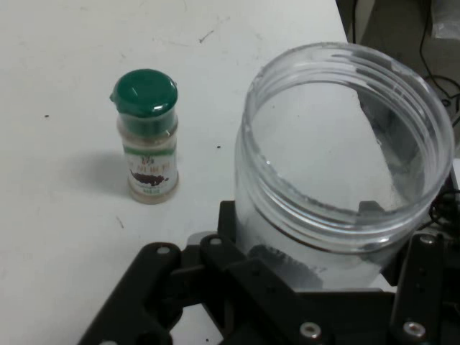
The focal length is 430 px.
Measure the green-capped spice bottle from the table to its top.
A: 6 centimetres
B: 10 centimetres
B
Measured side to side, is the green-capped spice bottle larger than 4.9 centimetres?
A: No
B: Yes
A
